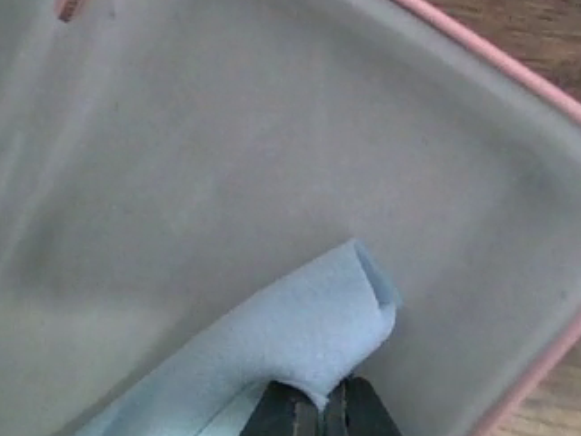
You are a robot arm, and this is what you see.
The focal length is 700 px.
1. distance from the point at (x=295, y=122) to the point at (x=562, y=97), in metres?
Estimated: 0.034 m.
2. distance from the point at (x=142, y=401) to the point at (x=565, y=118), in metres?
Estimated: 0.071 m.
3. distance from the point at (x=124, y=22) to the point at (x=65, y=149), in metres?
Estimated: 0.019 m.
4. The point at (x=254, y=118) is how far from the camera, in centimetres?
Roughly 9.2 cm from the viewpoint.
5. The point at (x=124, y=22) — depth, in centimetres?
About 9.2 cm.
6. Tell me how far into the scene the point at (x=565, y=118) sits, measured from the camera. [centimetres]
I'd say 8.7 cm.
